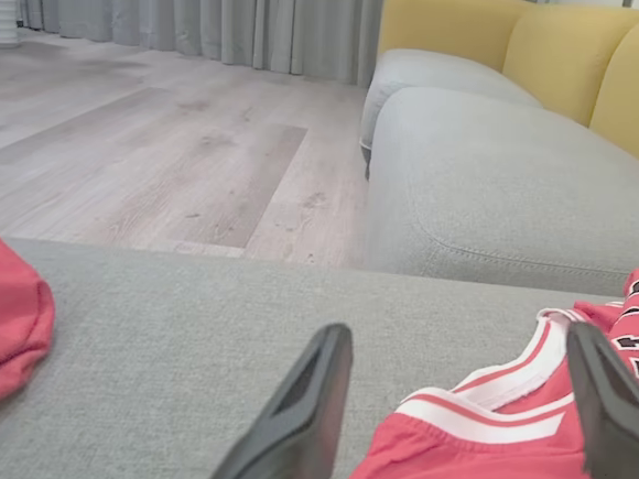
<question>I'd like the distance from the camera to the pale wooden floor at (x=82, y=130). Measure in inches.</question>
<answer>76.0 in</answer>
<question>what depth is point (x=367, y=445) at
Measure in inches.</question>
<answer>8.6 in</answer>
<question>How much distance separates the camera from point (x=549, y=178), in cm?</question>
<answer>70.6 cm</answer>
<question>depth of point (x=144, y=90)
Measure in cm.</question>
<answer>256.2 cm</answer>
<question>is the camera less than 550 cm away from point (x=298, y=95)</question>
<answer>Yes</answer>
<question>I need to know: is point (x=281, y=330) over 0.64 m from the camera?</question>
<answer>No</answer>
